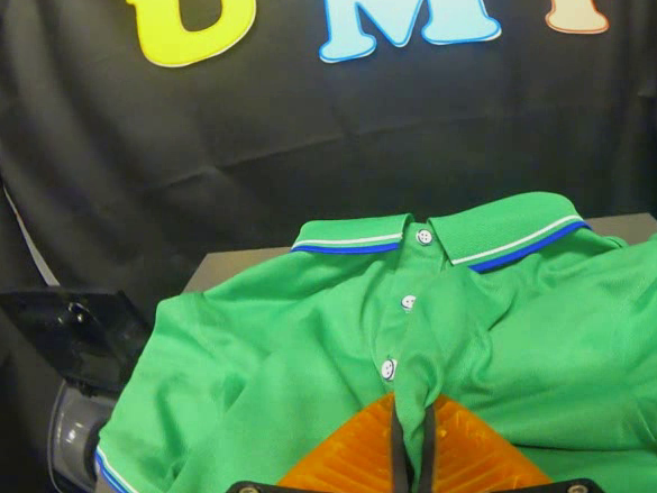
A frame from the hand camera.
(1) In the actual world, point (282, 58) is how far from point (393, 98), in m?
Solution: approx 0.247 m
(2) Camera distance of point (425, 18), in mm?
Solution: It's about 559 mm away.
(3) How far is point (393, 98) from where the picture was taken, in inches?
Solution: About 26.0 in from the camera.
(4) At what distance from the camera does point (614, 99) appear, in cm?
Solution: Close to 57.5 cm.
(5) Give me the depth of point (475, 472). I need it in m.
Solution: The camera is 0.076 m from point (475, 472).
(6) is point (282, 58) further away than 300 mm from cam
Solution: yes
